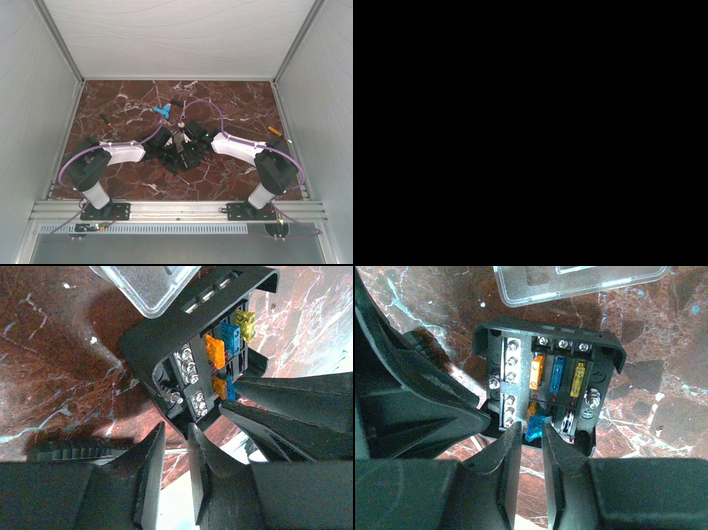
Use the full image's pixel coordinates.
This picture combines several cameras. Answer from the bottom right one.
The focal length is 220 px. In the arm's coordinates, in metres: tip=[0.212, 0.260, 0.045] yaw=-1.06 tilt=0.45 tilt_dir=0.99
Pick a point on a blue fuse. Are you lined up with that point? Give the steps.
Blue fuse: at (534, 429)
Going straight down, the gripper lands at: (525, 424)
Gap right in the picture ≈ 0.006 m
Gap up in the picture ≈ -0.003 m
Picture right, in the arm's axes = (cos(yaw), sin(yaw)) = (cos(-1.06), sin(-1.06)) = (0.489, -0.872)
Picture up, in the arm's axes = (-sin(yaw), cos(yaw)) = (0.872, 0.489)
Move = gap right × picture right + gap up × picture up = 0.006 × (0.489, -0.872) + (-0.003) × (0.872, 0.489) = (0.000, -0.007) m
New position = tip + move = (0.212, 0.260) + (0.000, -0.007) = (0.212, 0.253) m
Length of the move = √(0.000² + (-0.007)²) = 0.007 m
Lined up (within 0.02 m)? 0.007 < 0.02, so yes
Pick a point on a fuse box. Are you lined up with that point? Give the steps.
Fuse box: at (545, 329)
Going straight down, the gripper lands at: (525, 424)
Gap right in the picture ≈ 0.012 m
Gap up in the picture ≈ 0.063 m
Picture right, in the arm's axes = (cos(yaw), sin(yaw)) = (cos(-1.06), sin(-1.06)) = (0.489, -0.872)
Picture up, in the arm's axes = (-sin(yaw), cos(yaw)) = (0.872, 0.489)
Move = gap right × picture right + gap up × picture up = 0.012 × (0.489, -0.872) + 0.063 × (0.872, 0.489) = (0.061, 0.020) m
New position = tip + move = (0.212, 0.260) + (0.061, 0.020) = (0.273, 0.280) m
Length of the move = √(0.061² + 0.020²) = 0.064 m
Lined up (within 0.02 m)? 0.064 ≥ 0.02, so no
